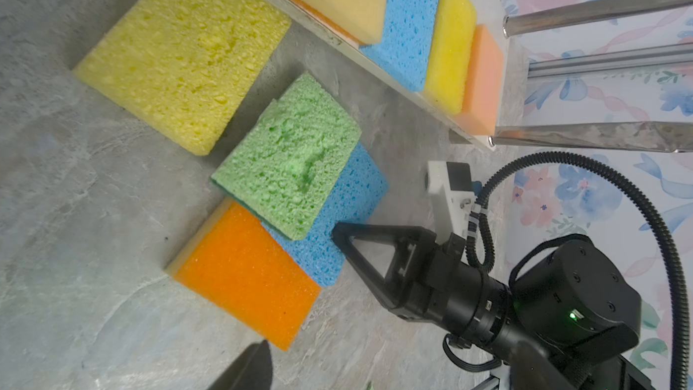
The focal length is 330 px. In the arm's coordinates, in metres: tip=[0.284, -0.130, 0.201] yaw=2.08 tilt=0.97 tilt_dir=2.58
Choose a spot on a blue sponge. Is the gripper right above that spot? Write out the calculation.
Blue sponge: pixel (360, 188)
Spot straight below the gripper: (147, 245)
Error right in the picture ≈ 0.167 m
Error up in the picture ≈ 0.019 m
Picture right, in the arm's axes = (cos(yaw), sin(yaw)) = (cos(2.08), sin(2.08)) = (-0.487, 0.873)
Picture up, in the arm's axes = (-sin(yaw), cos(yaw)) = (-0.873, -0.487)
Move = error right × picture right + error up × picture up = 0.167 × (-0.487, 0.873) + 0.019 × (-0.873, -0.487) = (-0.098, 0.137) m
Target = tip + move = (0.284, -0.130) + (-0.098, 0.137) = (0.186, 0.007) m
Length of the move = √((-0.098)² + 0.137²) = 0.168 m
Lined up (within 0.02 m)? 0.168 ≥ 0.02, so no
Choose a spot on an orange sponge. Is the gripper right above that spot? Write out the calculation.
Orange sponge: pixel (234, 265)
Spot straight below the gripper: (147, 245)
Error right in the picture ≈ 0.046 m
Error up in the picture ≈ -0.021 m
Picture right, in the arm's axes = (cos(yaw), sin(yaw)) = (cos(2.08), sin(2.08)) = (-0.487, 0.873)
Picture up, in the arm's axes = (-sin(yaw), cos(yaw)) = (-0.873, -0.487)
Move = error right × picture right + error up × picture up = 0.046 × (-0.487, 0.873) + (-0.021) × (-0.873, -0.487) = (-0.004, 0.050) m
Target = tip + move = (0.284, -0.130) + (-0.004, 0.050) = (0.280, -0.080) m
Length of the move = √((-0.004)² + 0.050²) = 0.050 m
Lined up (within 0.02 m)? 0.050 ≥ 0.02, so no
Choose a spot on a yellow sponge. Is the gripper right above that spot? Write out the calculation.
Yellow sponge: pixel (178, 60)
Spot straight below the gripper: (147, 245)
Error right in the picture ≈ 0.014 m
Error up in the picture ≈ 0.107 m
Picture right, in the arm's axes = (cos(yaw), sin(yaw)) = (cos(2.08), sin(2.08)) = (-0.487, 0.873)
Picture up, in the arm's axes = (-sin(yaw), cos(yaw)) = (-0.873, -0.487)
Move = error right × picture right + error up × picture up = 0.014 × (-0.487, 0.873) + 0.107 × (-0.873, -0.487) = (-0.100, -0.040) m
Target = tip + move = (0.284, -0.130) + (-0.100, -0.040) = (0.184, -0.170) m
Length of the move = √((-0.100)² + (-0.040)²) = 0.108 m
Lined up (within 0.02 m)? 0.108 ≥ 0.02, so no
